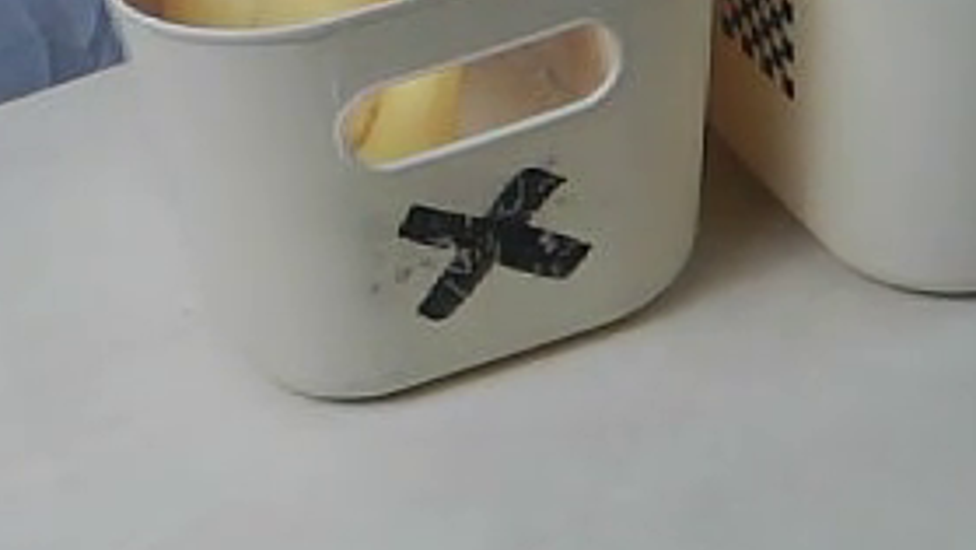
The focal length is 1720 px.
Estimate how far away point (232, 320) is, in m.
0.545
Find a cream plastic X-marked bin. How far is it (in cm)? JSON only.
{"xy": [358, 282], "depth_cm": 50.0}
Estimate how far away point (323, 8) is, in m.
0.568
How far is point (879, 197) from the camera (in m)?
0.522
